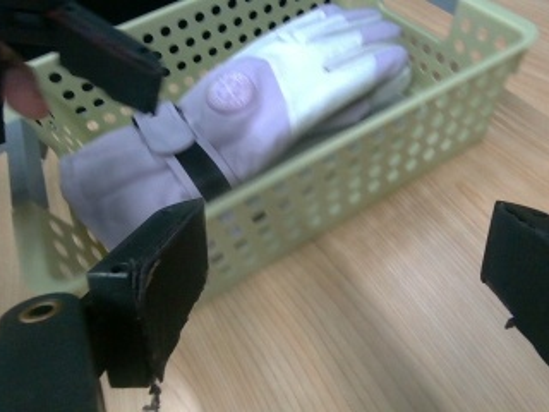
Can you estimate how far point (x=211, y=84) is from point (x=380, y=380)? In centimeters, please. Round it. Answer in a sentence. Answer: Measured in 3D, the distance from point (x=380, y=380) to point (x=211, y=84) is 20 cm.
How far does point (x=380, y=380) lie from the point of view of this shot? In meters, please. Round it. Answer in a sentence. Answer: Point (x=380, y=380) has a depth from the camera of 0.19 m.
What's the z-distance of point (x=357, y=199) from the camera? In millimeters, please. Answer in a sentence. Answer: From the viewpoint of this photo, point (x=357, y=199) is 233 mm away.
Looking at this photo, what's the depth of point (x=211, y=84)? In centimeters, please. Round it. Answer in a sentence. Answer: The camera sees point (x=211, y=84) at a depth of 24 cm.
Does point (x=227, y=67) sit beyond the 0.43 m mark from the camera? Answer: no
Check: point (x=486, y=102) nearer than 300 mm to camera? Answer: yes
